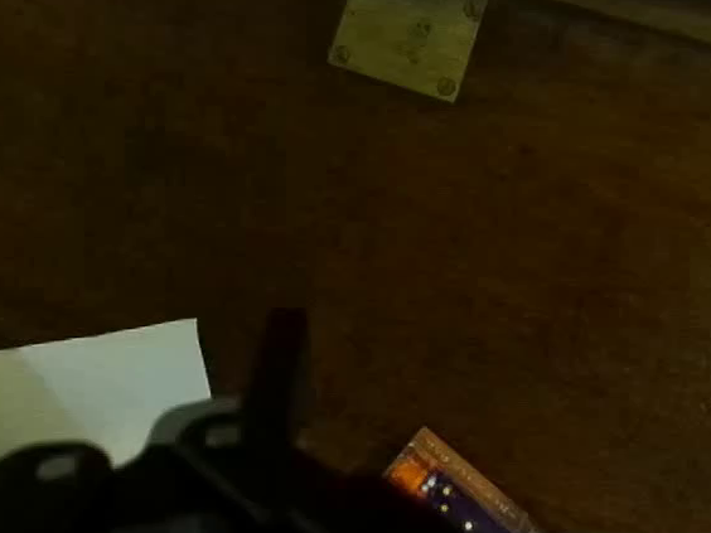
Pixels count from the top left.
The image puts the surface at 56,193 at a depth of 24.8 in.
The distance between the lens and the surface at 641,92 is 20.9 in.
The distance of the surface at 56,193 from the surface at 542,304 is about 13.0 in.
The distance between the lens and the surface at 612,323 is 21.4 in.
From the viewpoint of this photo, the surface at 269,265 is 23.4 in away.
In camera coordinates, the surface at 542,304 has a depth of 21.8 in.
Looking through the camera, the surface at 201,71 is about 23.5 in away.
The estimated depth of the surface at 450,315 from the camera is 22.3 in.
